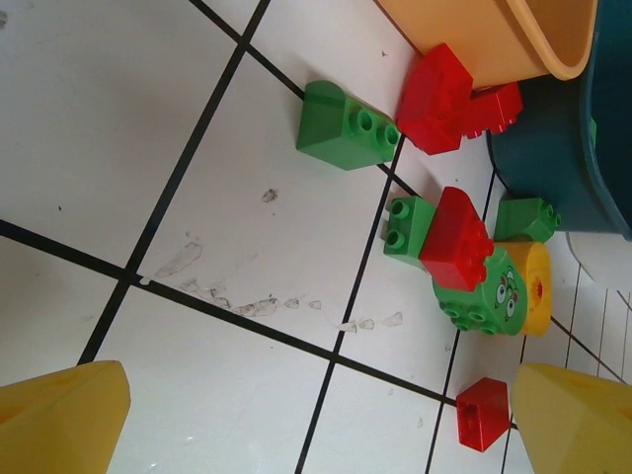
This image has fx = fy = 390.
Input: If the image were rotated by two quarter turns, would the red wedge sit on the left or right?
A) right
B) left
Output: B) left
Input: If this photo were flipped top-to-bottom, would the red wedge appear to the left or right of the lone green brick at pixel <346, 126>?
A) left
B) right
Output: B) right
